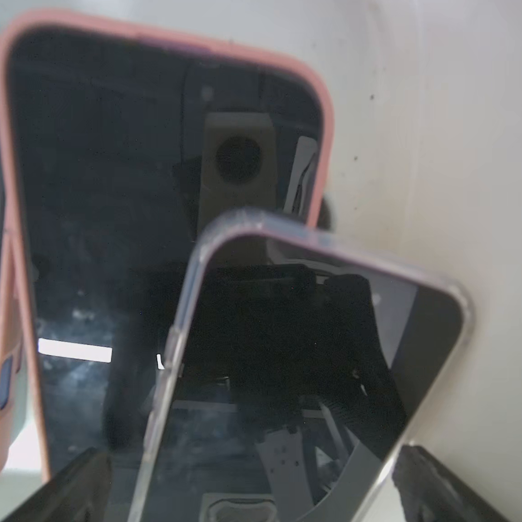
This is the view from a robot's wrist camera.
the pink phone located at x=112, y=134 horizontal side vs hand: Left.
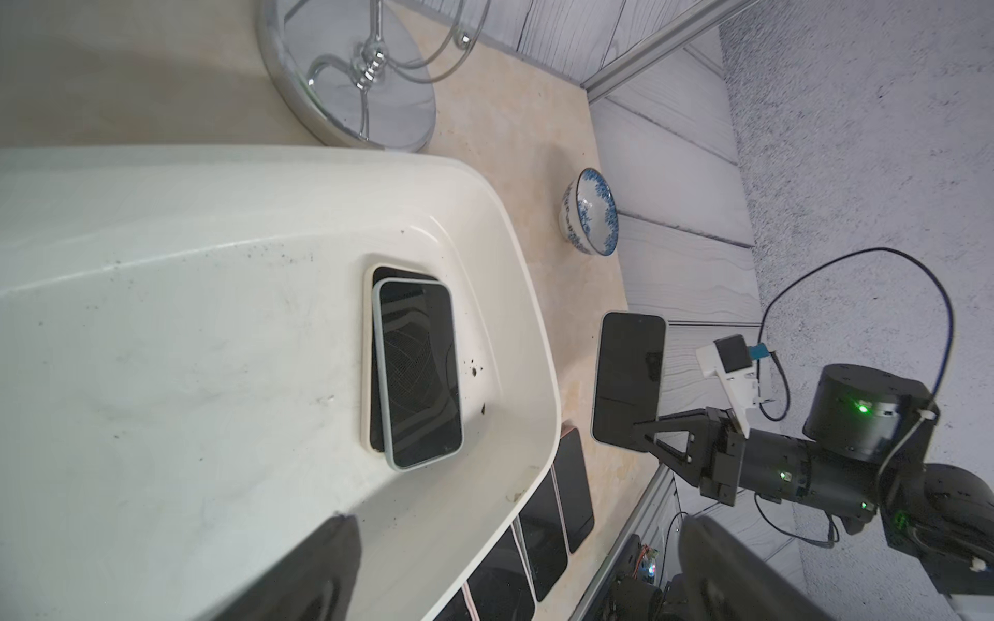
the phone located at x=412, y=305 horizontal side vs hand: Left.
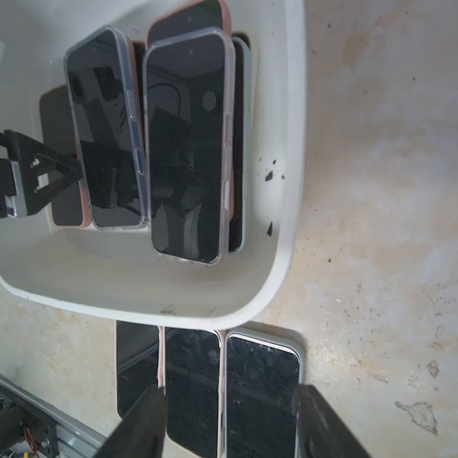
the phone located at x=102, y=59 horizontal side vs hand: Left.
